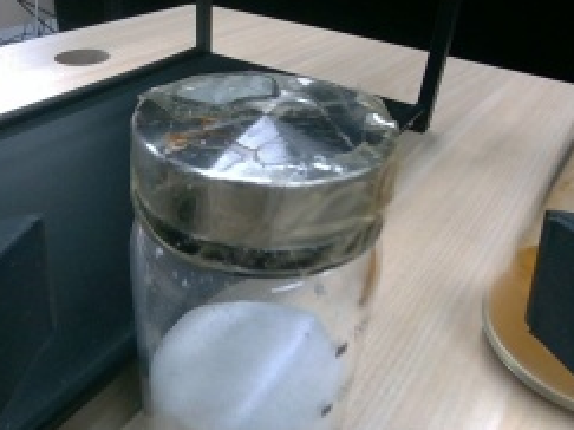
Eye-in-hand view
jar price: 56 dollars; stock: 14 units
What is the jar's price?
56 dollars
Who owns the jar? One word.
Unknown
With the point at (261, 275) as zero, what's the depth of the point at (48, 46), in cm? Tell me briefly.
36.2 centimetres, approximately.
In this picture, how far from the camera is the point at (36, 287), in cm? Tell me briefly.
Around 8.3 centimetres.
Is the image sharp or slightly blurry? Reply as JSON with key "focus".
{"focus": "slightly blurry"}
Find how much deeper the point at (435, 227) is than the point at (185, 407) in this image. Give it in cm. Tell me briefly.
Estimated 13.3 centimetres.
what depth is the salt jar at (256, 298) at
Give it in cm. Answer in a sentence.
I'd estimate 9.6 centimetres.
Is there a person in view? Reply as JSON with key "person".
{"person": "no"}
